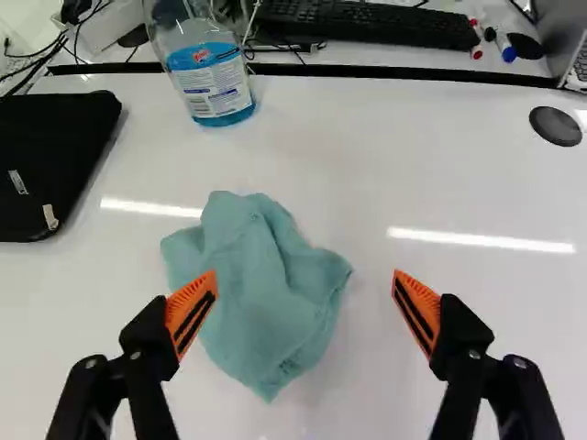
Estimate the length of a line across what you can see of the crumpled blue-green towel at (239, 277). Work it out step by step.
Actual span ≈ 21.3 cm
Edge pixels: (182, 229), (326, 350)
Span in the image = sqrt((326 - 182)^2 + (350 - 229)^2) = 188 px
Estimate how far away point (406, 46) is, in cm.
43.9
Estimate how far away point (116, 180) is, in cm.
32.1
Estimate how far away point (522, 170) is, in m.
0.32
